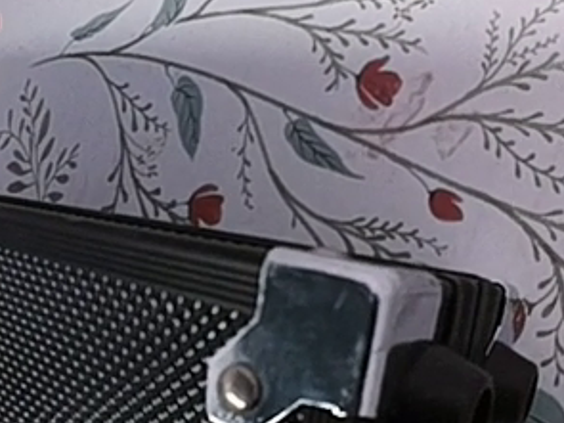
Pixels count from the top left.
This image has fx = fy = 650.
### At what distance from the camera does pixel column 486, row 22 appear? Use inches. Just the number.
5.0

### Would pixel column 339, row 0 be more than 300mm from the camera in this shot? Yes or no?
no

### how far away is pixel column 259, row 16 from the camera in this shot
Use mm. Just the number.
161

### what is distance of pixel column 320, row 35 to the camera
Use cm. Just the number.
15.0

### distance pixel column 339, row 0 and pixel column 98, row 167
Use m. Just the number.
0.086

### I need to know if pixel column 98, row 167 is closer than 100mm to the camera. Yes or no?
no

